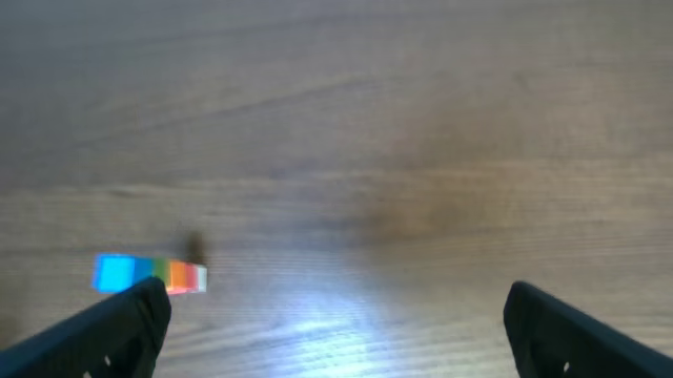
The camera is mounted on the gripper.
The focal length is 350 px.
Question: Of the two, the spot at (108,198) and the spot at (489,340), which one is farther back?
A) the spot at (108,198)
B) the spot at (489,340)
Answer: A

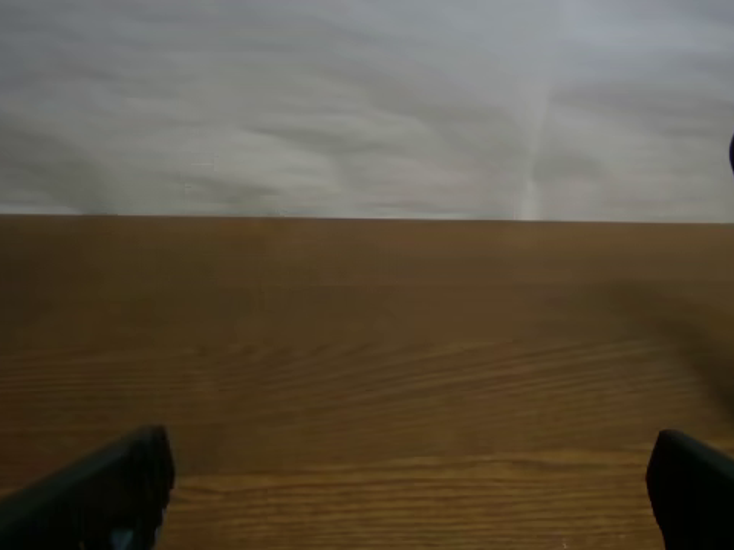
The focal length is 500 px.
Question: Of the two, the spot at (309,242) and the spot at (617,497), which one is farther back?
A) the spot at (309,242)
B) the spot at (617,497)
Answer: A

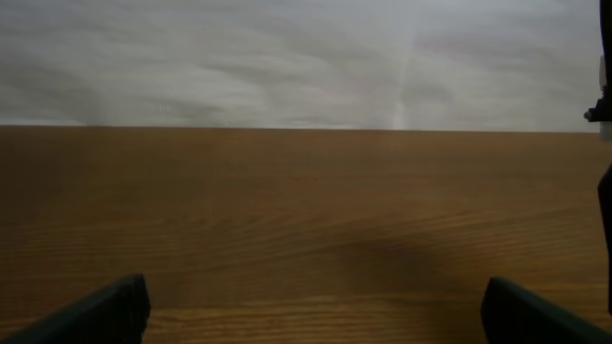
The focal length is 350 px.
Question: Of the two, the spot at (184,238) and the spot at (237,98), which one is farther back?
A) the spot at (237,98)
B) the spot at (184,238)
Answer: A

